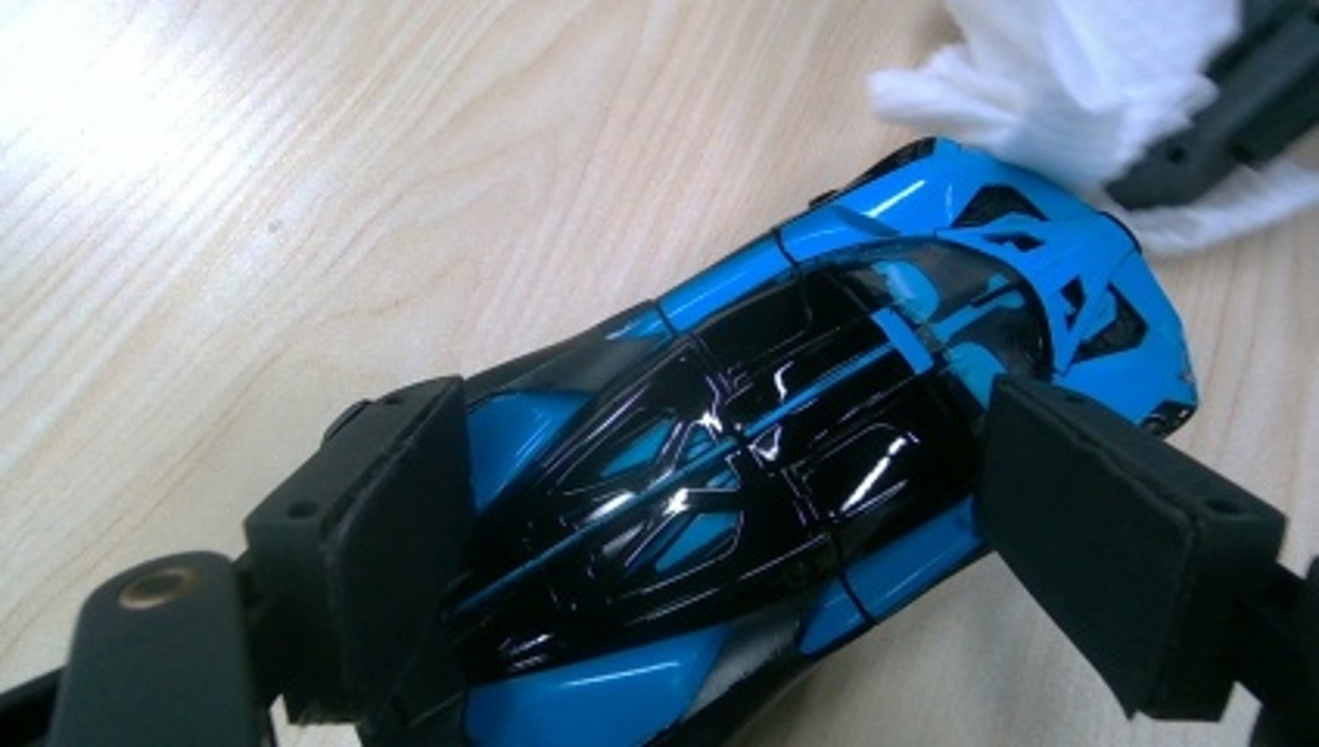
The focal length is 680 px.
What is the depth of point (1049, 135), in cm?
12.6
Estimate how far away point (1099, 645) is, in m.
0.071
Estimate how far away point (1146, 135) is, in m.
0.124
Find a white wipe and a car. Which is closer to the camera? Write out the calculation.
White wipe: pixel (1068, 82), depth ≈ 11.9 cm
Car: pixel (726, 449), depth ≈ 9.5 cm
Depths: 9.5 < 11.9
Closer: car
